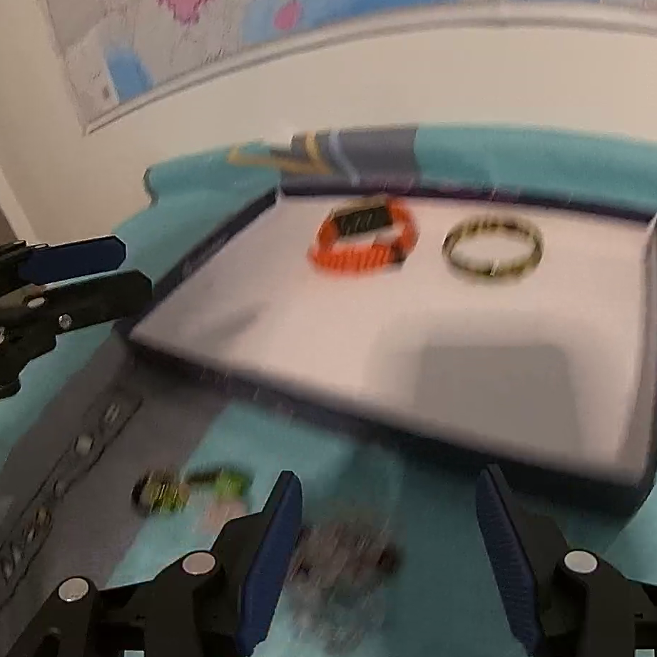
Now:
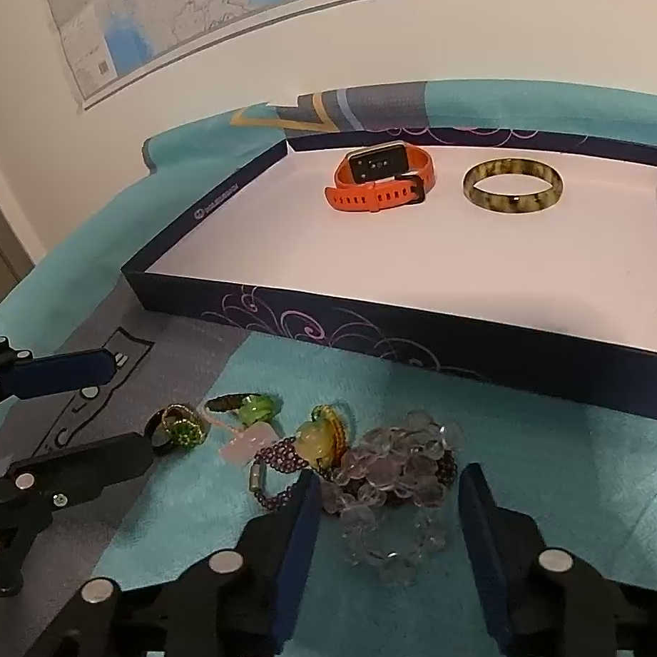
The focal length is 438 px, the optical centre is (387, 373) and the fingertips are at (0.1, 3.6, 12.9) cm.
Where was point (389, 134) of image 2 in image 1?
[376, 185]
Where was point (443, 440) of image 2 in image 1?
[386, 534]
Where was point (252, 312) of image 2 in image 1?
[230, 385]
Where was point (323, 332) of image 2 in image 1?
[293, 408]
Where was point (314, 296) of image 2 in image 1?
[286, 375]
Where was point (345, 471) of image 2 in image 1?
[301, 550]
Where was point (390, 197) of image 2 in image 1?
[369, 261]
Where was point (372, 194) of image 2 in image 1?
[351, 257]
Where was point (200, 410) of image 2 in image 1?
[181, 477]
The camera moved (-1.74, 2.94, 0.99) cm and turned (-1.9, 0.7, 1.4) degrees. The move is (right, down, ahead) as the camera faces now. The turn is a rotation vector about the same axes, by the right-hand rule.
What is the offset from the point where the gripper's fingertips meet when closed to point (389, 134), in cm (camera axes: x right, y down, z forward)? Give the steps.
Same point in image 1: (376, 185)
Lens distortion: too large to triangulate
Depth by eye ≈ 28.5 cm
Right of the camera ≈ 0.2 cm
Down from the camera ≈ -17.4 cm
From the fingertips = (right, down, depth) - fingertips = (0.2, -17.4, 28.5) - (0.1, 3.6, 12.9) = (0.1, -21.0, 15.6) cm
Between the fingers? no
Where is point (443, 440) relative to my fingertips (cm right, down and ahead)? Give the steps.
Same point in image 1: (386, 534)
Lens distortion: too large to triangulate
Depth by eye ≈ 13.1 cm
Right of the camera = (x - centre x) × depth / focal length = (443 - 387) × 13.1 / 438 = 1.7 cm
Down from the camera = (y - centre y) × depth / focal length = (440 - 373) × 13.1 / 438 = 2.0 cm
From the fingertips = (right, down, depth) - fingertips = (1.7, 2.0, 13.1) - (0.1, 3.6, 12.9) = (1.6, -1.6, 0.2) cm
Between the fingers? maybe
